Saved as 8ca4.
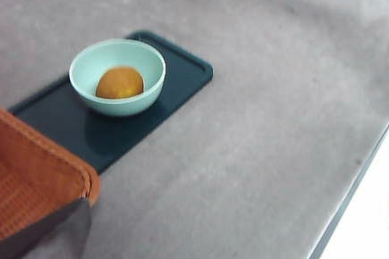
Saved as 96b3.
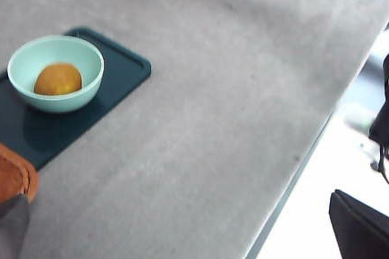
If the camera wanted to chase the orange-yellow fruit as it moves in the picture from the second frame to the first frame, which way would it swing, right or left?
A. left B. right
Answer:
B.
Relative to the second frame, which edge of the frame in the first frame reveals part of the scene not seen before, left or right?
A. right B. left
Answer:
B.
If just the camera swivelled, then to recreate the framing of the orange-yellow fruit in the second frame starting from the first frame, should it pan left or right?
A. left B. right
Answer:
B.
